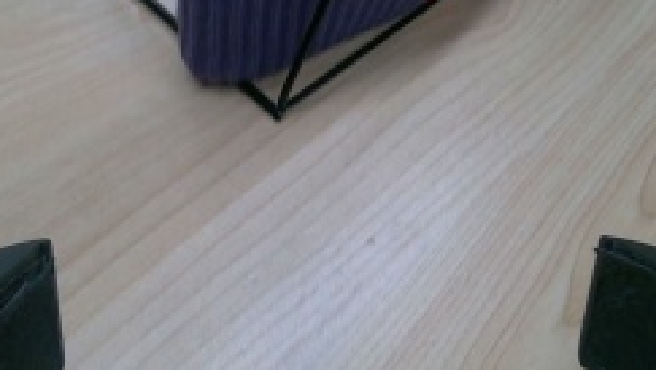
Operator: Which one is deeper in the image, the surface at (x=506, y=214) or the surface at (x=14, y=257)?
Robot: the surface at (x=506, y=214)
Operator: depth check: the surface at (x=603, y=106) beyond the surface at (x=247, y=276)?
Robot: Yes.
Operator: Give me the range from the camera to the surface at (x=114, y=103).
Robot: Around 22.8 centimetres.
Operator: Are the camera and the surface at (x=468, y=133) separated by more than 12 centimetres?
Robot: Yes.
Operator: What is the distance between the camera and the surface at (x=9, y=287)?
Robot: The camera is 7.3 centimetres from the surface at (x=9, y=287).
